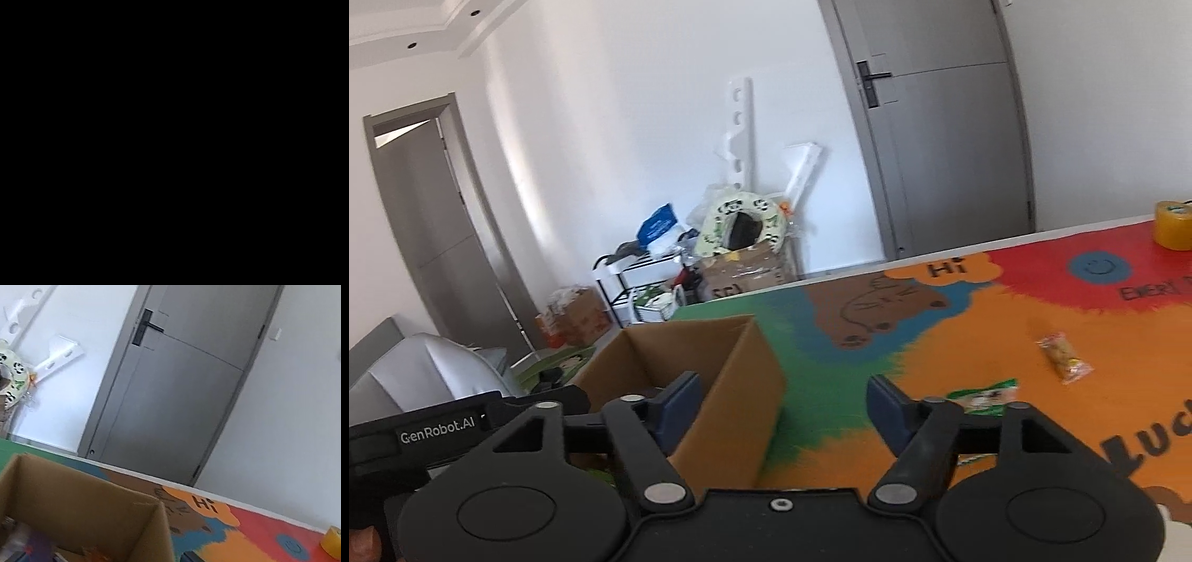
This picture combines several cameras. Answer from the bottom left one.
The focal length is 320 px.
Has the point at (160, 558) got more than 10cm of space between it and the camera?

Yes.

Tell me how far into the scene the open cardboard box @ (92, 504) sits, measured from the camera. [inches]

11.9in.

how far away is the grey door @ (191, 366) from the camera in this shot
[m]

2.015m.

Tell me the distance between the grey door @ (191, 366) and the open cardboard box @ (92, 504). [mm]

1784mm.

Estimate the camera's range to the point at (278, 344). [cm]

187.7cm.

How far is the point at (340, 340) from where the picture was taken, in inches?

54.5in.

